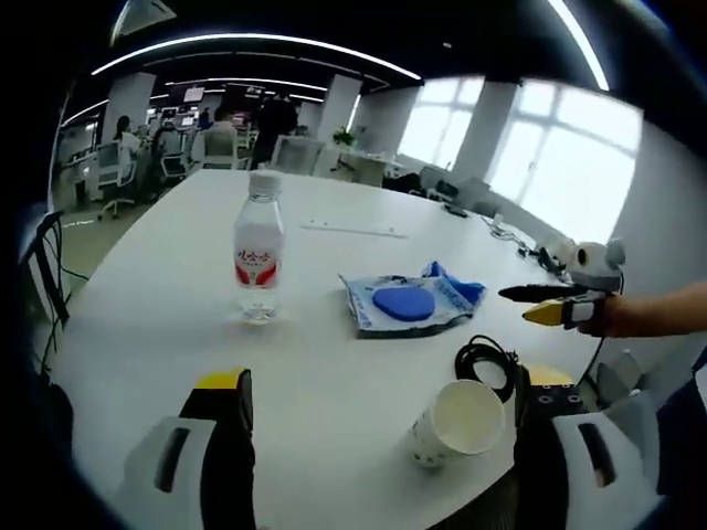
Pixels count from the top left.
Estimate how far from the lens the paper cup at (458, 424) is. Answer in a sentence.
As far as I can tell, the paper cup at (458, 424) is 17 cm from the camera.
Answer this for the image: the surface at (318, 230) closer to the camera than the blue tissue packet at (456, 289)?
No.
How far is the surface at (260, 395) from where the picture was taken? Answer in a sentence.
Relative to the camera, the surface at (260, 395) sits at a depth of 18 cm.
If I drew a straight line from the paper cup at (458, 424) to the blue tissue packet at (456, 289), how long would it be? Answer in a sentence.
The straight-line distance between the paper cup at (458, 424) and the blue tissue packet at (456, 289) is 30 cm.
How far is the surface at (378, 77) beyond the surface at (232, 209) as seen from the camera? Answer in a sentence.
Subtracting the depth of the surface at (232, 209) from that of the surface at (378, 77) gives 347 cm.
Could you estimate how far the surface at (246, 292) is from the camera? Answer in a sentence.
The distance between the lens and the surface at (246, 292) is 22 cm.
